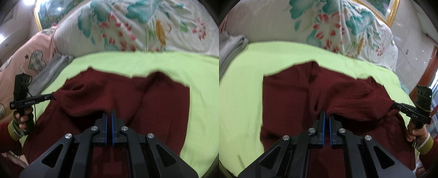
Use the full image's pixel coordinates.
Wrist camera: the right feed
[request] What's the depth of the surface at (269, 52) in this frame?
[reply] About 9.7 inches.
[request] What is the distance between the camera and the floral quilt at (328, 27)?
[reply] About 12.8 inches.
[request] I need to know which of the surface at (319, 36) and the surface at (332, 88) is farther from the camera.
[reply] The surface at (319, 36).
[request] Depth estimate for the surface at (320, 59), please.
[reply] About 13.1 inches.
[request] Need to know the nearer one: the surface at (368, 71) or the surface at (281, 80).
[reply] The surface at (281, 80).
[request] In this picture, how far from the camera is the surface at (308, 53)?
[reply] About 12.8 inches.
